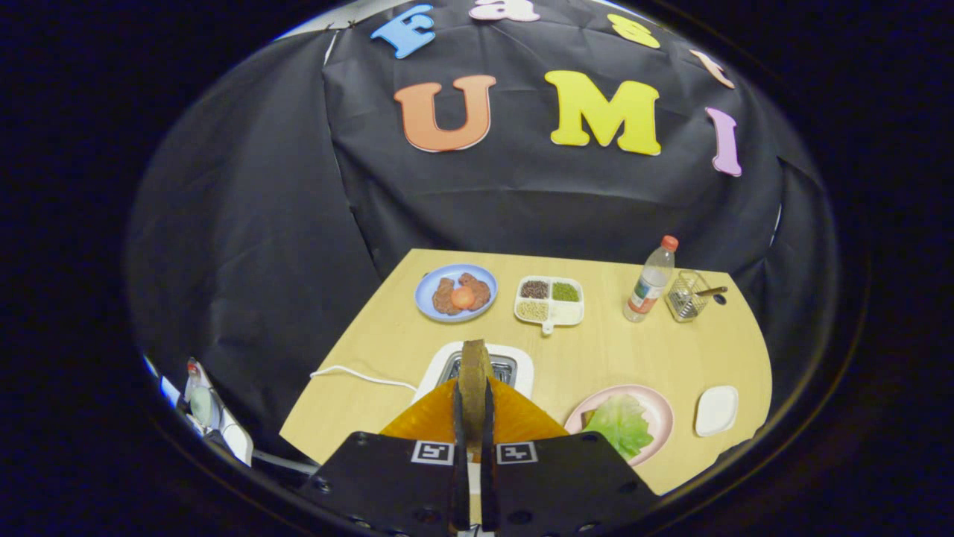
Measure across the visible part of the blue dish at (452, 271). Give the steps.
True span ≈ 20.2 cm
Opposite edges: (414, 293), (496, 293)
Span in pixels = 496 − 414 = 82 px
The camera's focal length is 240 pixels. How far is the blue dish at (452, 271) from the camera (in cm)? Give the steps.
Depth = focal length × true span ÷ span in pixels = 240 × 20.2 ÷ 82 = 59.1 cm
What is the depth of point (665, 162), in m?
0.518
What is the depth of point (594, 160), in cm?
60.2
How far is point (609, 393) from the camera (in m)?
0.312
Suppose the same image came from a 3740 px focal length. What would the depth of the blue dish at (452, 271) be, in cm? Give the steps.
Depth = focal length × true span ÷ span in pixels = 3740 × 20.2 ÷ 82 = 921.3 cm
